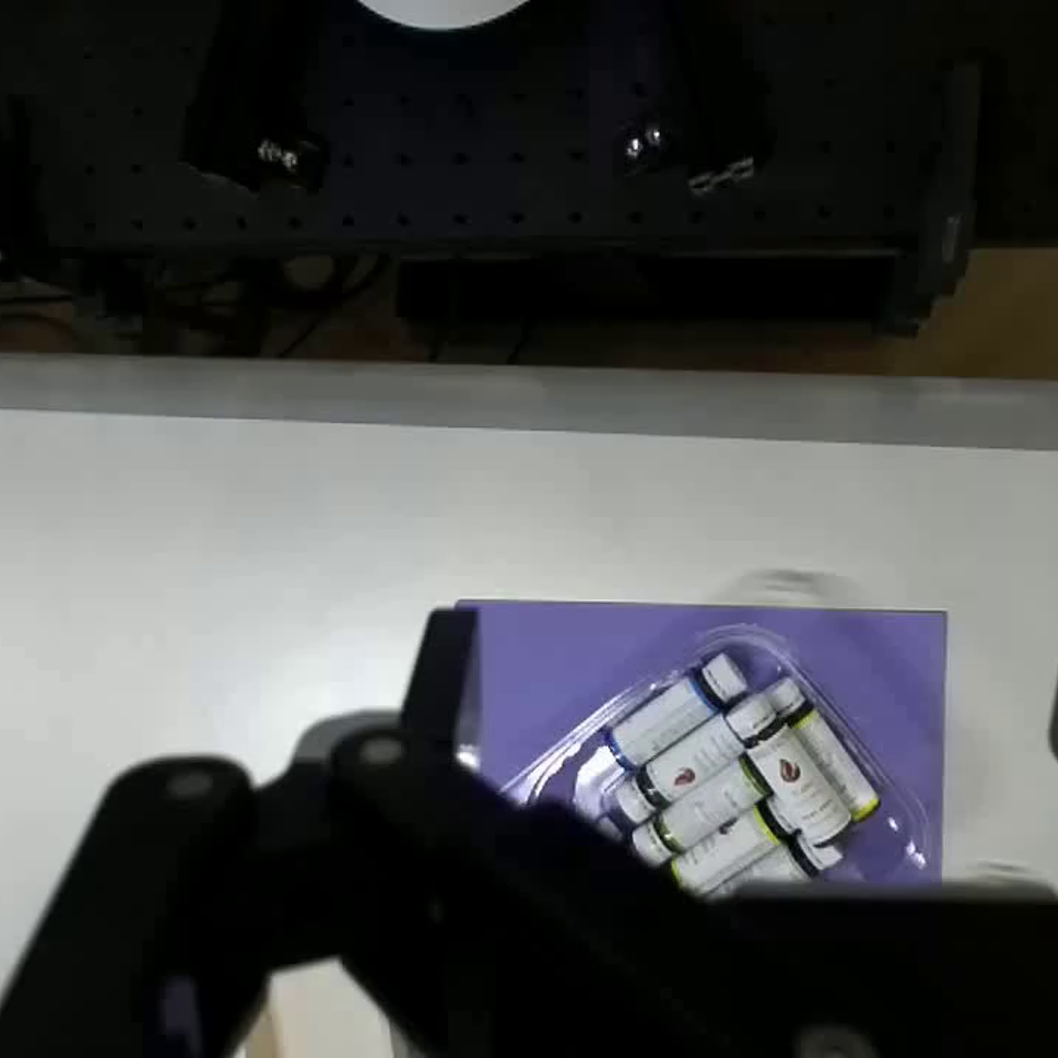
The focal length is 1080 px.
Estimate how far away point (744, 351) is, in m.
1.297
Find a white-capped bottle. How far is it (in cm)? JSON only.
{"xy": [797, 710], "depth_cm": 54.3}
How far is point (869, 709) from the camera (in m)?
0.559
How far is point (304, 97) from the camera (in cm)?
58.5
